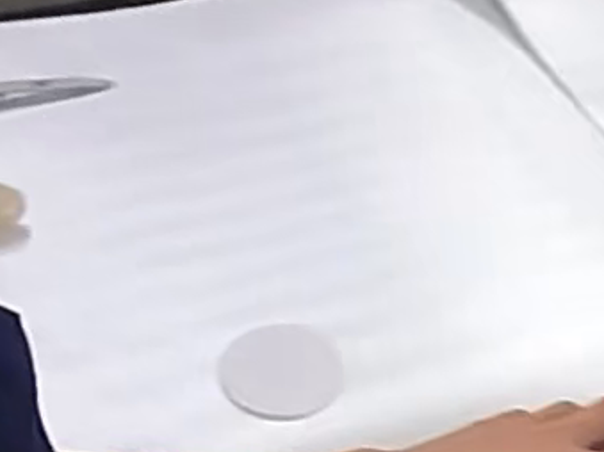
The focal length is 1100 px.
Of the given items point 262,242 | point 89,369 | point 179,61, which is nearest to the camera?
point 89,369

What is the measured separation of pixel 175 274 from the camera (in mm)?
713

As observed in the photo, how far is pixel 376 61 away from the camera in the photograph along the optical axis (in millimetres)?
894

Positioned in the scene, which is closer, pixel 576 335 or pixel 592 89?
pixel 576 335

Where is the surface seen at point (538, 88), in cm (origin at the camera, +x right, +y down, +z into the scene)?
(18.9, -10.9, 88.7)

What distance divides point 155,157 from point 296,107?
0.396 feet

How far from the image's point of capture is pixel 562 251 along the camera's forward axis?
742 millimetres

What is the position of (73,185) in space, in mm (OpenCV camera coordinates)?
(-158, -27, 766)

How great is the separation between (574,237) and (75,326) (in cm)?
34.1

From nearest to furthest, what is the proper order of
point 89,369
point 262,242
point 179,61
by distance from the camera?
point 89,369, point 262,242, point 179,61

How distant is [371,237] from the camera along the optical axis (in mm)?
751

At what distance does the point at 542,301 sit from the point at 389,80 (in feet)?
0.847

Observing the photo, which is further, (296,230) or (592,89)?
(592,89)

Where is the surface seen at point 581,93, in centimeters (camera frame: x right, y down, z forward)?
(22.3, -10.5, 88.7)

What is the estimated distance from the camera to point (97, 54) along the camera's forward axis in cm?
87.6

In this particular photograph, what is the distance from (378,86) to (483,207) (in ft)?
0.512

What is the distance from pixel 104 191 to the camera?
0.768 meters

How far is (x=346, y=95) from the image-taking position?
2.833ft

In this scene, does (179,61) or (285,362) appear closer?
(285,362)

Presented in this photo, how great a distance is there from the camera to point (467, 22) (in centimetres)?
94.6

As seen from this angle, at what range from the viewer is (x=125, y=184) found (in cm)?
77.4

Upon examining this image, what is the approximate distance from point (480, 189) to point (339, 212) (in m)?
0.107

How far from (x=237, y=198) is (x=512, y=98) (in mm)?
249
